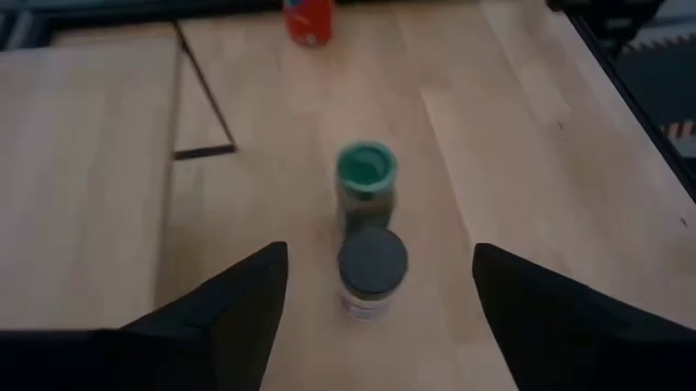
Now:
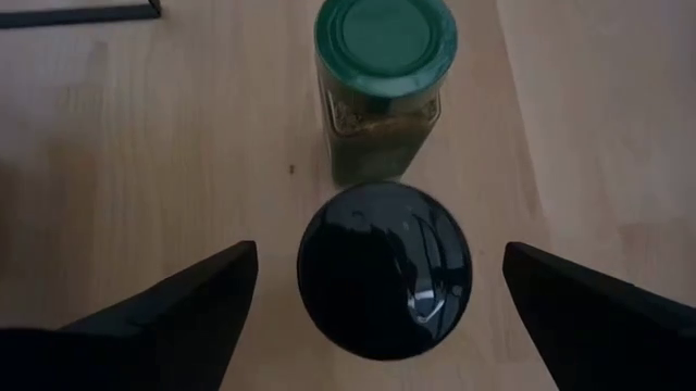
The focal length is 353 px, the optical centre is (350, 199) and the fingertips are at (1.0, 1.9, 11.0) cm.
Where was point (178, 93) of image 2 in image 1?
[248, 195]
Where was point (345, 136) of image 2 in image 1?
[353, 210]
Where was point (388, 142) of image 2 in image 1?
[373, 212]
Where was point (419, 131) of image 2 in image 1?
[387, 206]
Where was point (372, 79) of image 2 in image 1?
[363, 185]
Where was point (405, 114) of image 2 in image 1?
[379, 198]
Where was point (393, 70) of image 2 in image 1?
[371, 181]
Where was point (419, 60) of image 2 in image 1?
[381, 176]
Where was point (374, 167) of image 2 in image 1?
[368, 223]
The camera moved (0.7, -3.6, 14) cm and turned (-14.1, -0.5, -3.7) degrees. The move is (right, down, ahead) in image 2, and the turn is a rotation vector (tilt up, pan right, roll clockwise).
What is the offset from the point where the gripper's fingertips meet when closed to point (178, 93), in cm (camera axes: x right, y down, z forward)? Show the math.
Same point in image 1: (248, 195)
Lens distortion: small
With the camera's turn undone = (248, 195) rotated by (14.1, 0.5, 3.7) degrees = (251, 99)
Parallax in x = 251 - 178 = 73 px
Pixels from centre = 251 - 350 = -99 px
Depth = (focal length * move right - pixels from centre * move ahead) / parallax = (353 * 0.7 - (-99) * 14) / 73 = (247.1 - (-1386)) / 73 = 1633.1 / 73 = 22.4 cm
Right of the camera = (x - centre x) * depth / focal length = (178 - 350) * 22.4 / 353 = -10.9 cm
Down from the camera = (y - centre y) * depth / focal length = (93 - 199) * 22.4 / 353 = -6.7 cm
From the fingertips = (right, down, depth) - fingertips = (-10.9, -6.7, 22.4) - (1.0, 1.9, 11.0) = (-11.9, -8.6, 11.4) cm
Would the fingertips close on that exact spot? no
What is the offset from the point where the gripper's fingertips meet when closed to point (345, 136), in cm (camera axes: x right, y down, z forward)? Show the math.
Same point in image 1: (353, 210)
Lens distortion: small
With the camera's turn undone = (353, 210) rotated by (14.1, 0.5, 3.7) degrees = (358, 122)
Parallax in y = 122 - 136 = -14 px
Pixels from centre = 122 - 199 = -77 px
Depth = (focal length * move down - pixels from centre * move ahead) / parallax = (353 * (-3.6) - (-77) * 14) / (-14) = (-1270.8 - (-1078)) / (-14) = -192.8 / (-14) = 13.8 cm
Right of the camera = (x - centre x) * depth / focal length = (345 - 350) * 13.8 / 353 = -0.2 cm
Down from the camera = (y - centre y) * depth / focal length = (136 - 199) * 13.8 / 353 = -2.5 cm
From the fingertips = (right, down, depth) - fingertips = (-0.2, -2.5, 13.8) - (1.0, 1.9, 11.0) = (-1.2, -4.4, 2.8) cm
Would the fingertips close on that exact spot? no
